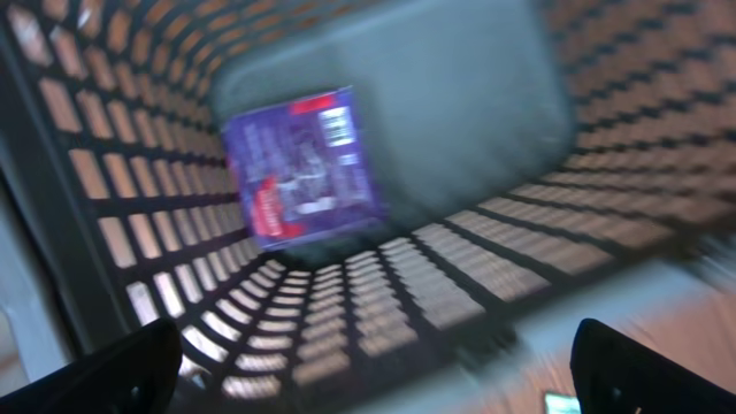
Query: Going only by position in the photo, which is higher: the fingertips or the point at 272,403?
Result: In the photo, the fingertips appear higher than the point at 272,403.
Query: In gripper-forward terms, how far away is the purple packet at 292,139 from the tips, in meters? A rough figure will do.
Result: The axial distance from the jaws to the purple packet at 292,139 is 0.25 meters.
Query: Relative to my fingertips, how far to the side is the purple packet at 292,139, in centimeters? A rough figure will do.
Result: The sideways correction needed to align the end effector with the purple packet at 292,139 is 7 centimeters to the left.
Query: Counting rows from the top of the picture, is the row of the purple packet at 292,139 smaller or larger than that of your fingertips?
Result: The row number is smaller for the purple packet at 292,139.
